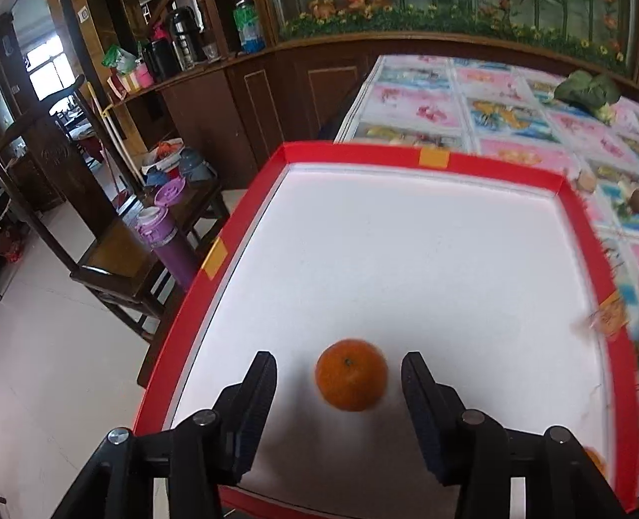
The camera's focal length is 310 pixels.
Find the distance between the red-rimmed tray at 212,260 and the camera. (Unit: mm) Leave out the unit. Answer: 189
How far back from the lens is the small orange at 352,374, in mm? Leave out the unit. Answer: 118
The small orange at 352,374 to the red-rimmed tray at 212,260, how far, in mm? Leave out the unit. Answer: 118
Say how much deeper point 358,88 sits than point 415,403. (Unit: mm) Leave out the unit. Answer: 343
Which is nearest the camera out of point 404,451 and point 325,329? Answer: point 404,451
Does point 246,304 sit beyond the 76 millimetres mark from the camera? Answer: Yes
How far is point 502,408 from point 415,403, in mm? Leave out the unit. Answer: 74
